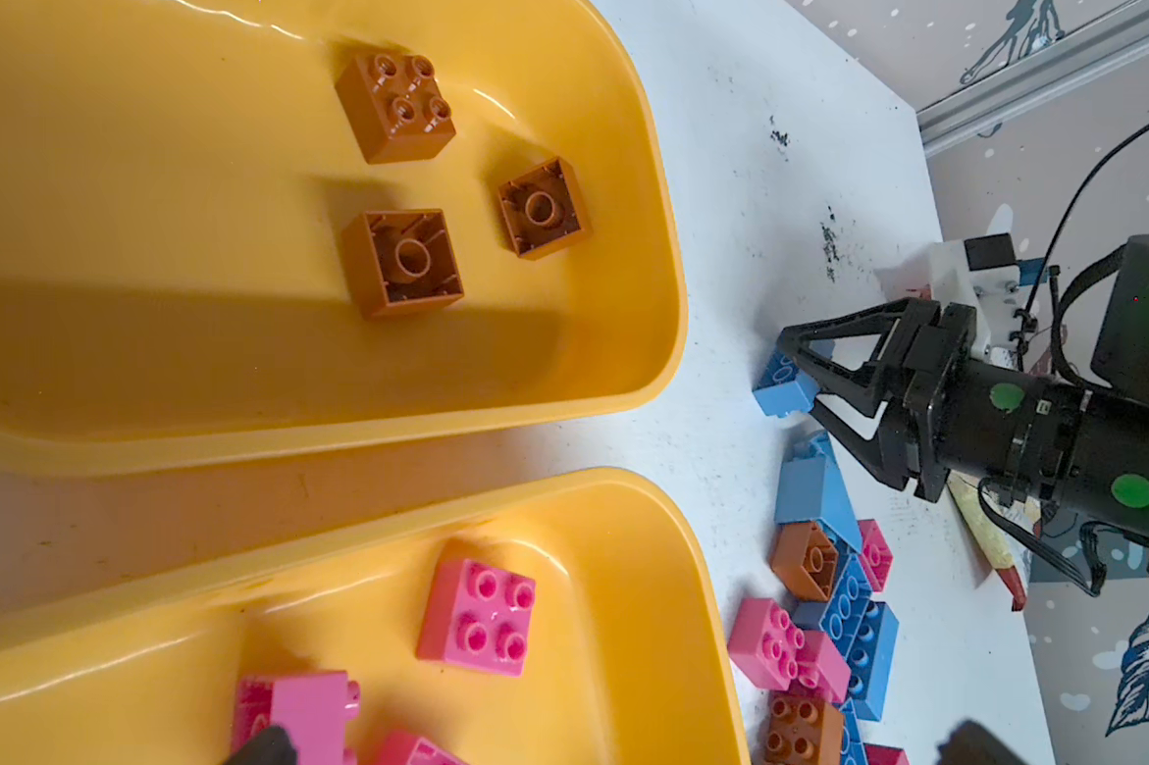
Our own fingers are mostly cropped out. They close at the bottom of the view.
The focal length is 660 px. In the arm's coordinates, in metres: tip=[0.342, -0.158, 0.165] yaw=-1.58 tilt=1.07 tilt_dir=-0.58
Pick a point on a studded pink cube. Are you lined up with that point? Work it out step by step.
Studded pink cube: at (309, 703)
Where the gripper would land if lowered vertically: (304, 707)
Offset right in the picture ≈ 0.001 m
Offset up in the picture ≈ 0.001 m
Picture right, in the arm's axes = (cos(yaw), sin(yaw)) = (cos(-1.58), sin(-1.58)) = (-0.009, -1.000)
Picture up, in the arm's axes = (-sin(yaw), cos(yaw)) = (1.000, -0.009)
Move = offset right * picture right + offset up * picture up = 0.001 * (-0.009, -1.000) + 0.001 * (1.000, -0.009) = (0.001, -0.001) m
New position = tip + move = (0.342, -0.158) + (0.001, -0.001) = (0.343, -0.159) m
Length of the move = sqrt(0.001^2 + (-0.001)^2) = 0.001 m
Lined up (within 0.02 m)? 0.001 < 0.02, so yes
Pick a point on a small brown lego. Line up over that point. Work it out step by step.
Small brown lego: at (394, 103)
Where the gripper would land if lowered vertically: (304, 707)
Offset right in the picture ≈ 0.002 m
Offset up in the picture ≈ 0.187 m
Picture right, in the arm's axes = (cos(yaw), sin(yaw)) = (cos(-1.58), sin(-1.58)) = (-0.009, -1.000)
Picture up, in the arm's axes = (-sin(yaw), cos(yaw)) = (1.000, -0.009)
Move = offset right * picture right + offset up * picture up = 0.002 * (-0.009, -1.000) + 0.187 * (1.000, -0.009) = (0.187, -0.004) m
New position = tip + move = (0.342, -0.158) + (0.187, -0.004) = (0.529, -0.162) m
Length of the move = sqrt(0.187^2 + (-0.004)^2) = 0.187 m
Lined up before the move (within 0.02 m)? 0.187 >= 0.02, so no
